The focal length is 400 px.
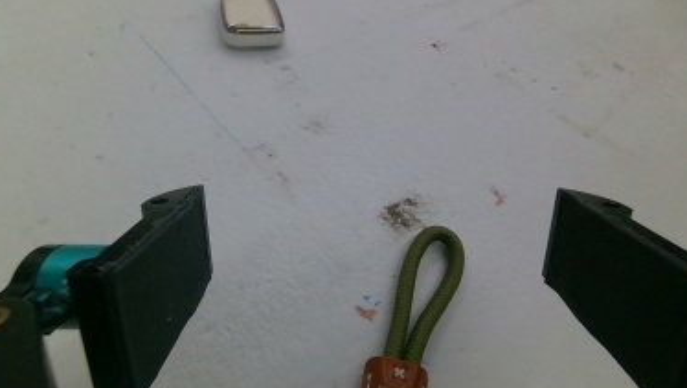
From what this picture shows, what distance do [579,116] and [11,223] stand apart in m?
0.321

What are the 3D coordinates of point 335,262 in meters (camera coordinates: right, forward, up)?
(-0.004, 0.179, -0.030)

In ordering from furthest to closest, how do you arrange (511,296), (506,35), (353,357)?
(506,35)
(511,296)
(353,357)

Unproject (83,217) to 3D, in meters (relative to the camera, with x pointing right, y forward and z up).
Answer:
(-0.116, 0.175, -0.011)

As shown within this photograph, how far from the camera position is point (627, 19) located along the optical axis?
1.179 feet

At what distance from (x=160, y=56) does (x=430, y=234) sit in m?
0.198

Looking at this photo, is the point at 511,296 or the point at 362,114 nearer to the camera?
the point at 511,296

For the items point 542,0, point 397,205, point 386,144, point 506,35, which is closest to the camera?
point 397,205

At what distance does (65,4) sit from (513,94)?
0.314 meters

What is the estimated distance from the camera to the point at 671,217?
22.1 centimetres

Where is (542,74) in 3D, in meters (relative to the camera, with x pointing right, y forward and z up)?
(0.145, 0.289, 0.087)

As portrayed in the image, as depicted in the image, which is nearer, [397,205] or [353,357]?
[353,357]

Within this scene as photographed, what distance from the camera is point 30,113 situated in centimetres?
20.7

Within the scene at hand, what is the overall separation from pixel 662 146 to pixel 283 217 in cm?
24.7

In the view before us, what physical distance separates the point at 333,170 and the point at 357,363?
96mm

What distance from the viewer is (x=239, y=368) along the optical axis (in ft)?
0.488

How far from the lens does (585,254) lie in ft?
0.285

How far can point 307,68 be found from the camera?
258 mm

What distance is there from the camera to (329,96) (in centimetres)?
24.4

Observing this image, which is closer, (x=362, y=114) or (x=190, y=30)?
(x=362, y=114)

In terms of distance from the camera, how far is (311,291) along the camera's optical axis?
170mm

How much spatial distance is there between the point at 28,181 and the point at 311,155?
5.30 inches

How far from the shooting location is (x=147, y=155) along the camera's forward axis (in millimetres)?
200
